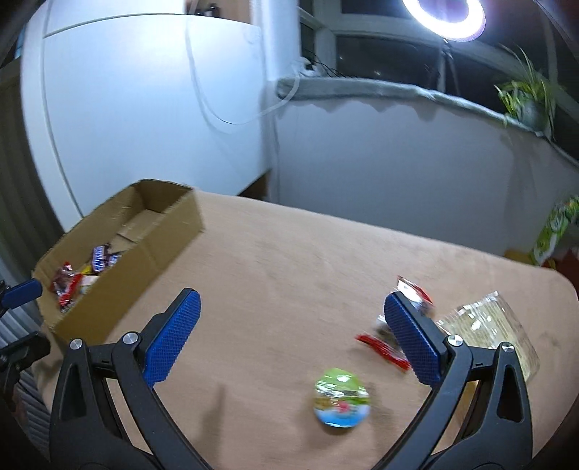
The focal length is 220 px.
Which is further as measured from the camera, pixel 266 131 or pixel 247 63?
pixel 266 131

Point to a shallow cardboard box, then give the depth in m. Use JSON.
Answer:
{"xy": [169, 238], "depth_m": 0.243}

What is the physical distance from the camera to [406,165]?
0.583 m

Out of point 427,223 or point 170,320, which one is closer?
point 170,320

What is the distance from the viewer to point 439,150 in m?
0.510

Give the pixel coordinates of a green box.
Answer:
(553, 231)

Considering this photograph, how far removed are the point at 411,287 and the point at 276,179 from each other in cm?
70.0

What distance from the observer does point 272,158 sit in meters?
0.762

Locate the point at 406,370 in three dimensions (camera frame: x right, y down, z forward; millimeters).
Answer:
(97, 120, 141)

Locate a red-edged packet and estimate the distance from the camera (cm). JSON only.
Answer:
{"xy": [383, 347], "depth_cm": 15.6}

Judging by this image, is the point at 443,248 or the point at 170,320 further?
the point at 443,248

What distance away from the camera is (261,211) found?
0.333 metres

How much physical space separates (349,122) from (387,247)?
1.553 ft

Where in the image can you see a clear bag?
[492, 332]

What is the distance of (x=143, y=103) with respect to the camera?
11.60 inches

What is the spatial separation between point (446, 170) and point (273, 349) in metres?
0.660

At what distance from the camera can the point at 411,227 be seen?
2.245 feet

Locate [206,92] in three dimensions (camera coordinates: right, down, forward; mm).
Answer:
(-195, -316, 423)

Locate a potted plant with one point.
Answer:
(524, 97)

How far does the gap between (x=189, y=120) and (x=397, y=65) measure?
1.237 meters

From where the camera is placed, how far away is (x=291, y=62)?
2.296ft

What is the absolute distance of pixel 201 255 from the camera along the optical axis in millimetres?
265
